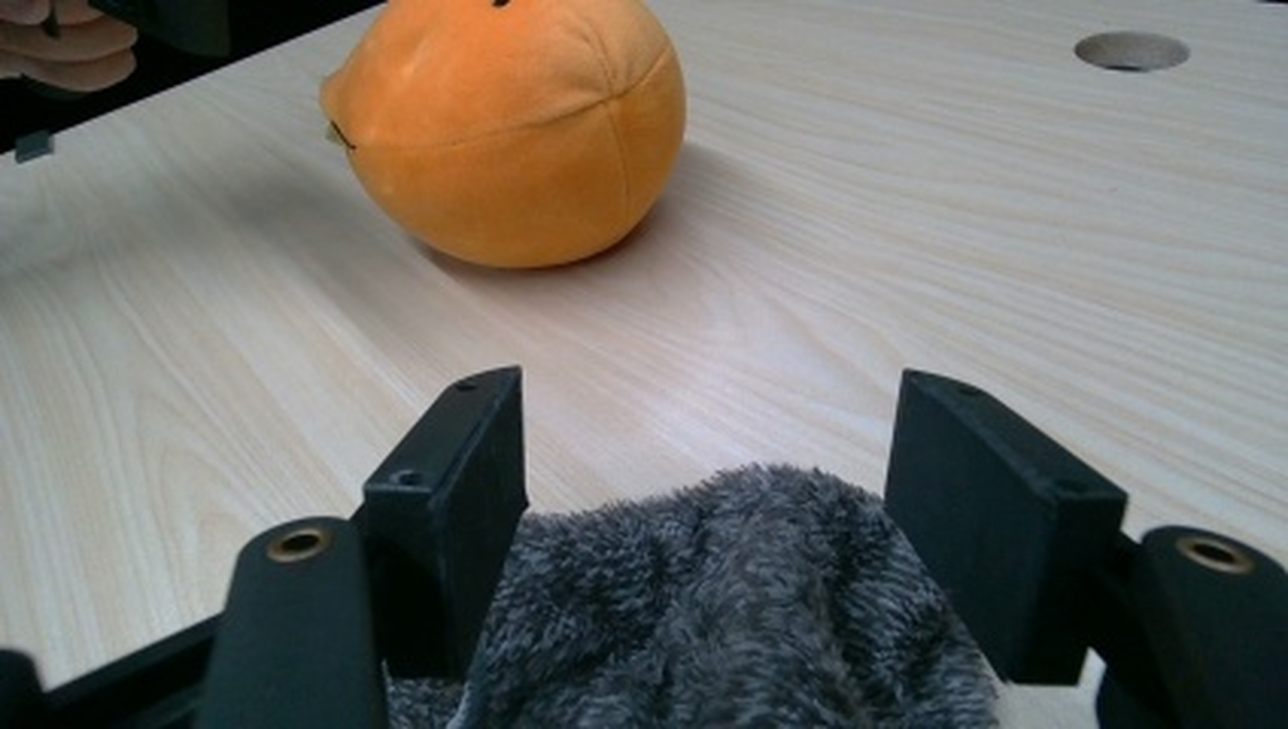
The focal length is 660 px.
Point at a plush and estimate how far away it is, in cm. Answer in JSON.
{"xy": [502, 101], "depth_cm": 20.8}
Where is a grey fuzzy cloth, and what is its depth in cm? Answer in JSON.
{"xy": [730, 602], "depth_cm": 12.1}
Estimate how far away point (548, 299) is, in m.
0.261
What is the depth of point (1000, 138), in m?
0.295
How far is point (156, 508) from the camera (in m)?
0.214
